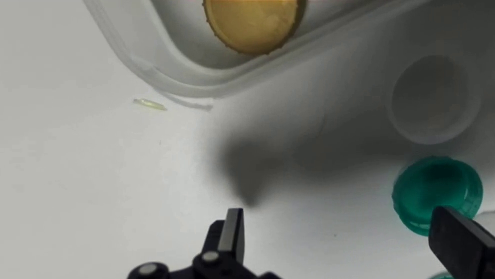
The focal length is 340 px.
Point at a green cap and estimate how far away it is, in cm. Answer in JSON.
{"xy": [426, 186], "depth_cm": 16.9}
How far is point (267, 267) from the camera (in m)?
0.189
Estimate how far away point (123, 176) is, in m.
0.172
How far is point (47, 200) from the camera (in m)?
0.176
